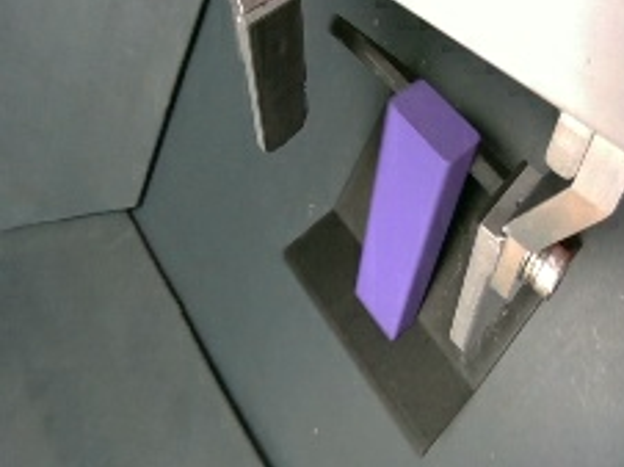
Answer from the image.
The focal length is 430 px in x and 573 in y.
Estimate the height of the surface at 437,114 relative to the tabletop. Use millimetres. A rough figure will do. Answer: 72 millimeters
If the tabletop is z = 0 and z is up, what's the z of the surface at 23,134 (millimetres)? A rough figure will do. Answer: 73 millimeters
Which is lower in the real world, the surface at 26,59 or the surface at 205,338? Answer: the surface at 205,338
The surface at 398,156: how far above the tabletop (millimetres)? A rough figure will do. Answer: 75 millimeters
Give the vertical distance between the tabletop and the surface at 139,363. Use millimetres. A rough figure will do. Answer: 39 millimeters
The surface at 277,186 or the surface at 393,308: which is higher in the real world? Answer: the surface at 393,308
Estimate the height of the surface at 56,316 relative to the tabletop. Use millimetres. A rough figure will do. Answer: 66 millimeters
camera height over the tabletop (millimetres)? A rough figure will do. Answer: 235 millimeters
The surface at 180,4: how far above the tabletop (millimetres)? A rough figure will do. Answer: 17 millimeters
